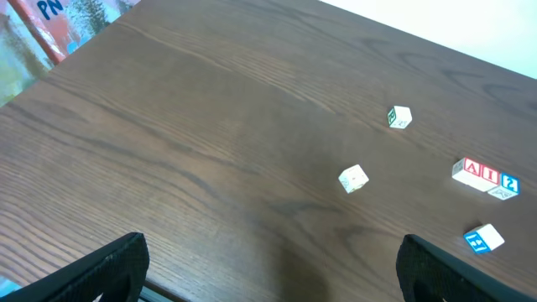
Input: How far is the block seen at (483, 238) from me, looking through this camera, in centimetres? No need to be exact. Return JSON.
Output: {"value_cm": 40}
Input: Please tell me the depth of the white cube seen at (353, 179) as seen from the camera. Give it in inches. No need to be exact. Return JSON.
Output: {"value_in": 17}
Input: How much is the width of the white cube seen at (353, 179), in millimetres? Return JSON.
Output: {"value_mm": 38}
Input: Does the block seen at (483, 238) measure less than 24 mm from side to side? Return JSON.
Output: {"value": false}
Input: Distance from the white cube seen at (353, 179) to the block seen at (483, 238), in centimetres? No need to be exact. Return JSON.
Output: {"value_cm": 20}
